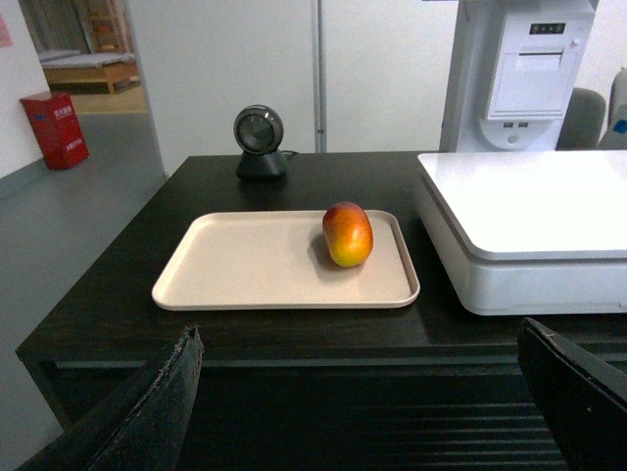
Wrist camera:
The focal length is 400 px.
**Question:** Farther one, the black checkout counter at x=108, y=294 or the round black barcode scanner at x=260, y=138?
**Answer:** round black barcode scanner

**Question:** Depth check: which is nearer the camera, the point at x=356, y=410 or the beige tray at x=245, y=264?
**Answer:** point at x=356, y=410

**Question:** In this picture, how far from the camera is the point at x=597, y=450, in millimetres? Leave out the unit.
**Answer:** 75

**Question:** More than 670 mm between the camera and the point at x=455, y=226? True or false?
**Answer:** False

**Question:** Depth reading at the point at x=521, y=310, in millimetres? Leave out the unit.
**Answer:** 383

